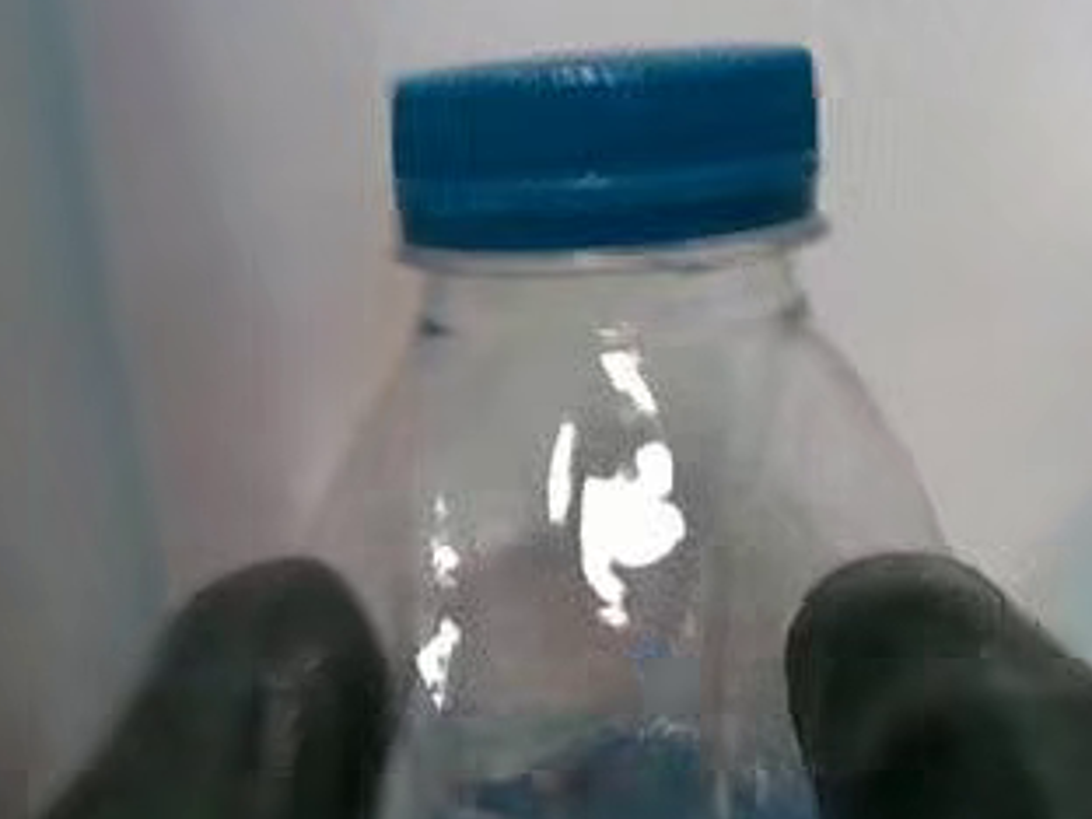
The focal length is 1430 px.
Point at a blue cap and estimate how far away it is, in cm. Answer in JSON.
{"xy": [607, 141], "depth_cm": 8.9}
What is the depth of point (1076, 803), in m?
0.067
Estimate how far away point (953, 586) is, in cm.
9.3
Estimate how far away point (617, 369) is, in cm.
9.8
